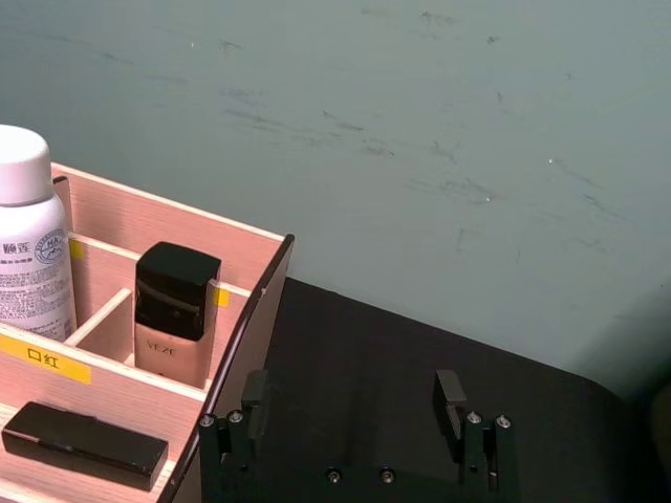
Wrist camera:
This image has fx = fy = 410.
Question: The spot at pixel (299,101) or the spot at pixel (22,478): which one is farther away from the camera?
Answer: the spot at pixel (299,101)

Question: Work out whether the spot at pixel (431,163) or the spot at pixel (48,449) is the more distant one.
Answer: the spot at pixel (431,163)

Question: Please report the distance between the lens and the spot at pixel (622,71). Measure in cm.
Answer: 33.0 cm

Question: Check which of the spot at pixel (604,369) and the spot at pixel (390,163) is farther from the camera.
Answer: the spot at pixel (604,369)

